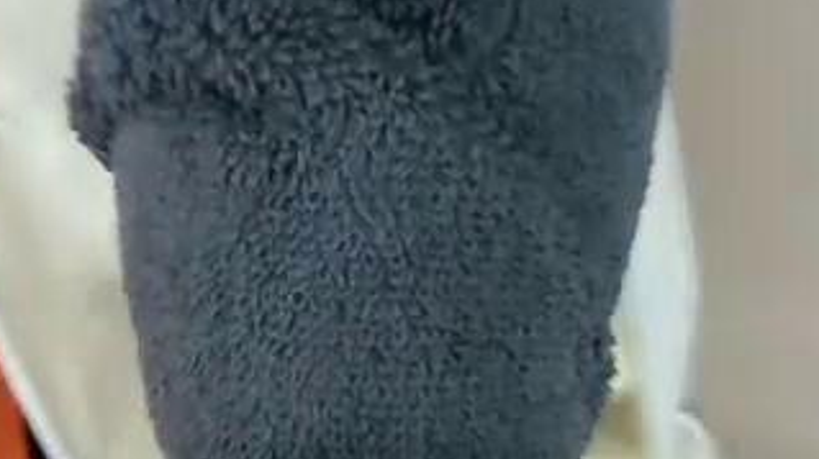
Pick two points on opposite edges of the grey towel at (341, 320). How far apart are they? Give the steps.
Actual size ≈ 5.3 cm
Edge pixels: (127, 285), (611, 365)
Apparent size = √((611 − 127)² + (365 − 285)²) = 491 px
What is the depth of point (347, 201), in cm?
8.5
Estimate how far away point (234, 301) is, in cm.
9.0
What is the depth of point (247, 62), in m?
0.085
